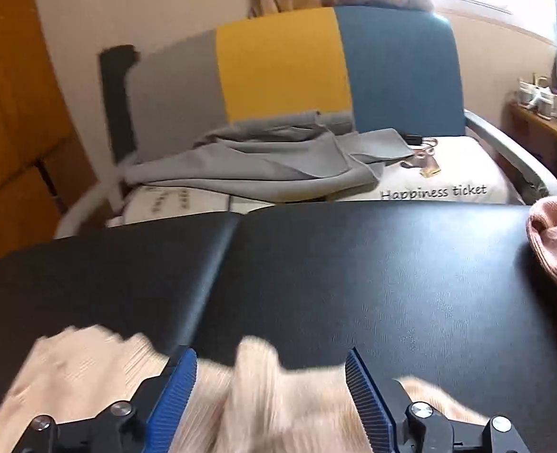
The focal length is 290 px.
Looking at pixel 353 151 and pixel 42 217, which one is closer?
pixel 353 151

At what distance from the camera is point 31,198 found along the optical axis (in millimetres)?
909

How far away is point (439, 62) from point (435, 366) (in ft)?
2.95

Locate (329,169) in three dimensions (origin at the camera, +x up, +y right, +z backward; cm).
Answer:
(13.1, 11.6, -65.2)

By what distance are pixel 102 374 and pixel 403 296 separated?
0.27 meters

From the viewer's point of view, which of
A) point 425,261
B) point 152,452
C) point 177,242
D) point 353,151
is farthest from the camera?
point 353,151

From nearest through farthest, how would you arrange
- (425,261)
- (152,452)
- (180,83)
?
(152,452) → (425,261) → (180,83)

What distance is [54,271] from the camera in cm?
40.3

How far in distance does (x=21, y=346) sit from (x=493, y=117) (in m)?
1.61

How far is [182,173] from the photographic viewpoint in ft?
2.49

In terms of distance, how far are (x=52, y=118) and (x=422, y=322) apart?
1.58 m

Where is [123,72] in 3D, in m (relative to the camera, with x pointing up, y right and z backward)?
(0.641, -0.594, -0.933)

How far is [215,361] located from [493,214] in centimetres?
39.0

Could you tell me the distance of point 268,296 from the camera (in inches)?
10.94

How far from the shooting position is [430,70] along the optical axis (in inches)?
28.36

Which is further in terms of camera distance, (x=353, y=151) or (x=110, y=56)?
(x=110, y=56)

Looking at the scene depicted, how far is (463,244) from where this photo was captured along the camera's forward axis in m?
0.29

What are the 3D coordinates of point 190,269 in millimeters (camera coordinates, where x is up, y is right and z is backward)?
(-50, -105, -335)

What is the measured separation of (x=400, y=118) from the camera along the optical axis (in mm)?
788

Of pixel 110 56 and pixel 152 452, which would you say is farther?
pixel 110 56

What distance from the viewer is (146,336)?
25.7 cm

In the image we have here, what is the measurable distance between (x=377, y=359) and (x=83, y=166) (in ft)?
5.15

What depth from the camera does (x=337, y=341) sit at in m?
0.22
